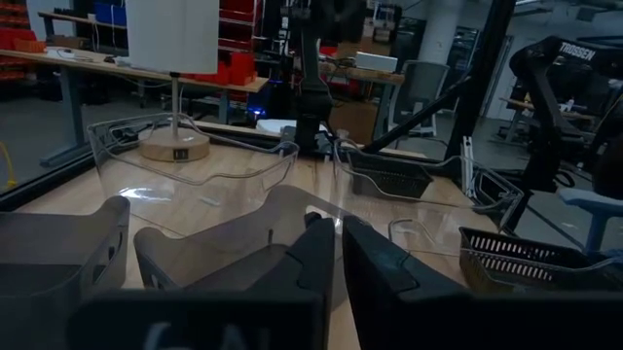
Tell me which way, left or right, the TCP should go for the small black basket located at [509, 263].
A) right
B) left
A
The small black basket located at [509, 263] — how far ahead of the fingertips along the approach axis?
A) 35 cm
B) 25 cm
C) 51 cm
D) 17 cm
B
From the wrist camera's point of view, how high or low is the small black basket located at [509, 263] relative to the gripper's aim?
A) 19 cm up
B) 19 cm down
B
